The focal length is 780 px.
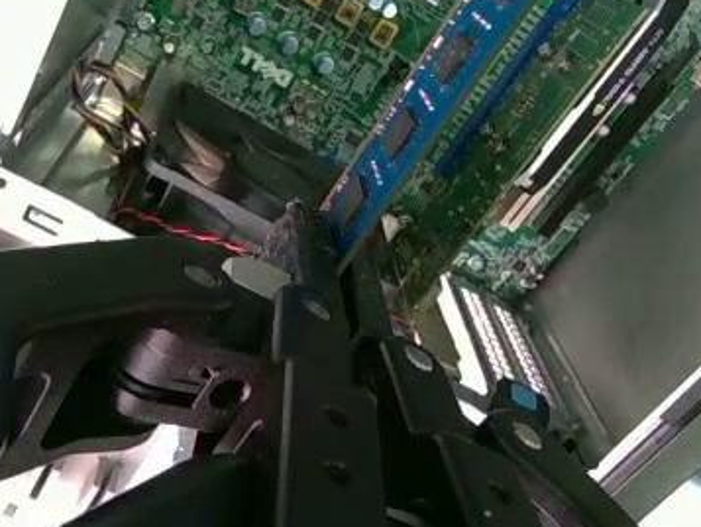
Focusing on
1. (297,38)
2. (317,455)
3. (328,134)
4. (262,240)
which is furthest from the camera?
(328,134)

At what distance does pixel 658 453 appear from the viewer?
284mm

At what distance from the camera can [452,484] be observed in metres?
0.096

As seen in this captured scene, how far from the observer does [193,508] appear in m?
0.080

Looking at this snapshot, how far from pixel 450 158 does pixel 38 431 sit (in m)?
0.306

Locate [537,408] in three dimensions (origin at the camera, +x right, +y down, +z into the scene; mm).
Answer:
(70, 55, 300)

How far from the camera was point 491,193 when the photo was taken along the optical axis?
0.330 metres

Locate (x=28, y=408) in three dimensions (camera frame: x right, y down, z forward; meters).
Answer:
(-0.040, 0.018, 0.091)

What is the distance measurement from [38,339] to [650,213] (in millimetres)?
338

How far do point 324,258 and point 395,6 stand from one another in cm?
22.8

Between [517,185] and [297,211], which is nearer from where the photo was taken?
[297,211]

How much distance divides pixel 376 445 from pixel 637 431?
0.716ft

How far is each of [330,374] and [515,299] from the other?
337 mm

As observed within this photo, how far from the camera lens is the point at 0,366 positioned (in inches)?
3.06

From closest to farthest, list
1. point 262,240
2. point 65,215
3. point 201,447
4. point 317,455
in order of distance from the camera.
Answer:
point 317,455 < point 201,447 < point 65,215 < point 262,240

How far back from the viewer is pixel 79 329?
0.303 feet

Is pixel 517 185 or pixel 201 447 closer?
pixel 201 447

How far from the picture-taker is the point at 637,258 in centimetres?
36.8

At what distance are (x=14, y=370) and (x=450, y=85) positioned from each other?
104mm

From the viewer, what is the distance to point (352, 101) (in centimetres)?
37.3

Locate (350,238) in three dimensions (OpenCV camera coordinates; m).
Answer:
(0.000, -0.005, 0.156)

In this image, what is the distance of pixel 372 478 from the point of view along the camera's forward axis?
3.45 inches

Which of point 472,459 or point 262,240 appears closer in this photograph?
point 472,459
